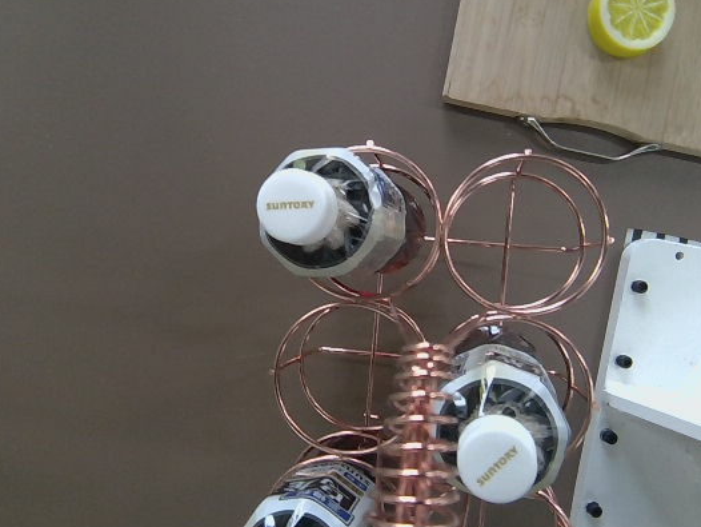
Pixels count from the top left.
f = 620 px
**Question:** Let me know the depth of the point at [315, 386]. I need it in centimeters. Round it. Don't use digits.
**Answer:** fifty-one centimetres

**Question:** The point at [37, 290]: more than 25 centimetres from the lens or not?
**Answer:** yep

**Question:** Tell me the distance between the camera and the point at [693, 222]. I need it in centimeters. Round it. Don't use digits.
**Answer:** fifty-two centimetres

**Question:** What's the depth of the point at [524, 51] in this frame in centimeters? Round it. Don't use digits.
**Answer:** forty-nine centimetres

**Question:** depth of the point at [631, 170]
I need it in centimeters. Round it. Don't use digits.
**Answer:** fifty-one centimetres

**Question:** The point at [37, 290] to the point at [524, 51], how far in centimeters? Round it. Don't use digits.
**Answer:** forty-three centimetres

